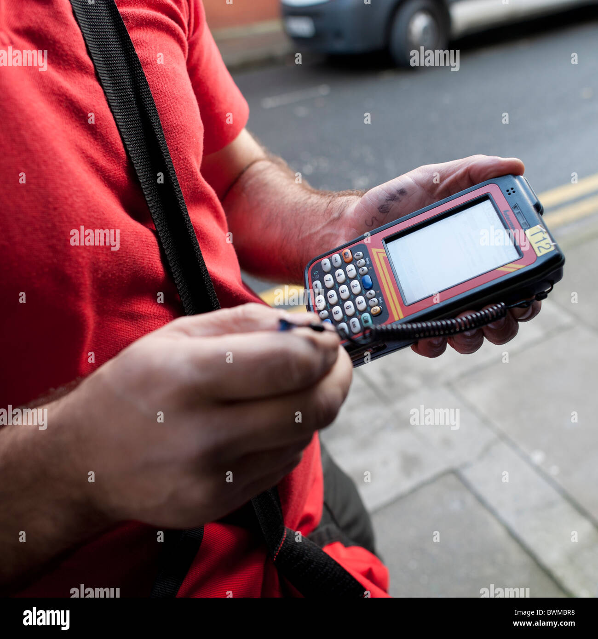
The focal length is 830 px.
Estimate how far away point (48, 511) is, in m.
0.425
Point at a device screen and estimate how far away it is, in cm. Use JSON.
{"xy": [451, 252], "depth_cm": 57.3}
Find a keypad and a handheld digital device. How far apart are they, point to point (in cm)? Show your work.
Keypad: at (348, 290), depth ≈ 59.1 cm
Handheld digital device: at (437, 269), depth ≈ 56.9 cm
Gap across the image ≈ 6.1 cm
Depth gap = 59.1 − 56.9 = 2.2 cm
Distance = √(gap across the image² + depth gap²) = √(6.1² + 2.2²) = 6.5 cm
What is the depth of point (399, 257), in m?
0.589
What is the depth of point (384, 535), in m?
0.862
